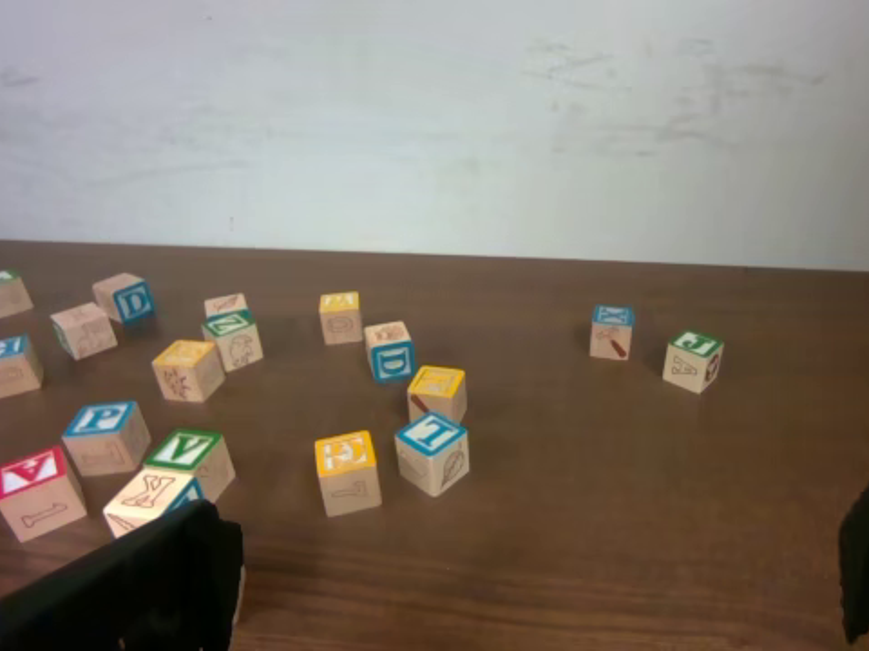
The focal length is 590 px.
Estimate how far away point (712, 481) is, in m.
0.347
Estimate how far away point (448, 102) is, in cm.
56.8
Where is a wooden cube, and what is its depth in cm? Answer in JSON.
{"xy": [38, 500], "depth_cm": 30.3}
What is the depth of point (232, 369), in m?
0.447
